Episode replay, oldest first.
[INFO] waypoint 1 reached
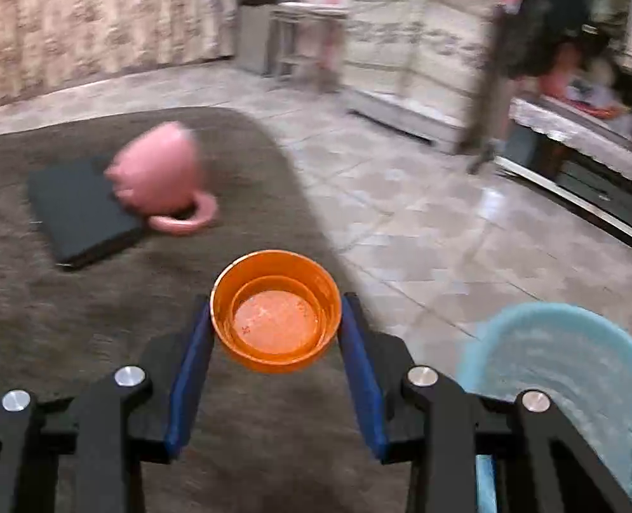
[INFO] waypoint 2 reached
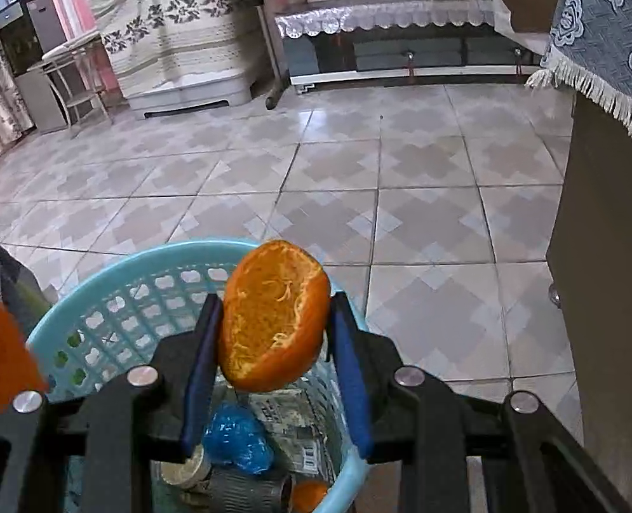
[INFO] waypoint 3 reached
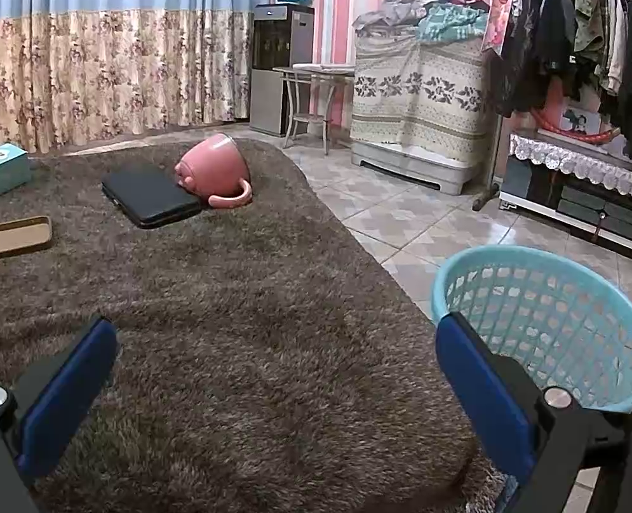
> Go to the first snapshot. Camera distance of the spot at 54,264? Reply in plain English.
The scene depth at the spot at 54,264 is 0.262 meters.
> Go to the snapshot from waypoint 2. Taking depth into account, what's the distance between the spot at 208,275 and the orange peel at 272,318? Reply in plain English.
A straight line from the spot at 208,275 to the orange peel at 272,318 would be 0.211 meters long.
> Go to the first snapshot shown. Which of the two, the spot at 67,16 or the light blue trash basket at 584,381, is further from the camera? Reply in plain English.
Of the spot at 67,16 and the light blue trash basket at 584,381, the more distant from the viewpoint is the spot at 67,16.
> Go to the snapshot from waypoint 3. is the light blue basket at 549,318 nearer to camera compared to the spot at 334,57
Yes
